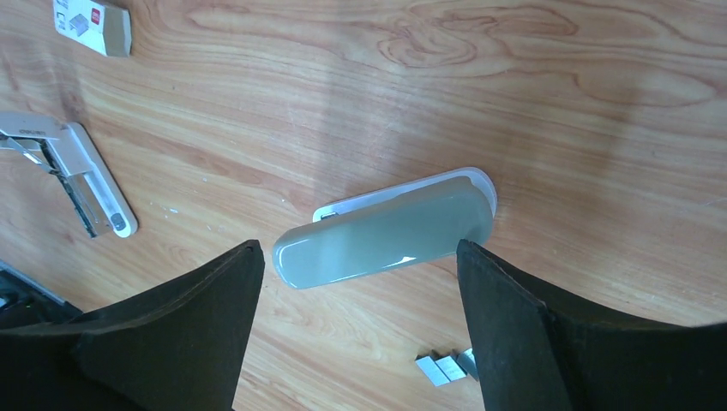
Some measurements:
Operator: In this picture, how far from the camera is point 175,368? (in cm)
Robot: The camera is 8.1 cm from point 175,368.
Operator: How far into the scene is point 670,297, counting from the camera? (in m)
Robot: Its depth is about 0.158 m.
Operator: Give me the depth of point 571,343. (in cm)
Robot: Around 6.6 cm.
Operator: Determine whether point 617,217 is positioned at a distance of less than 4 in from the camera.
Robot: no
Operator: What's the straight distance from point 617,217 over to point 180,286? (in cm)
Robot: Looks like 16.9 cm.
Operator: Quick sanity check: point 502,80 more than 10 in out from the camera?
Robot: no
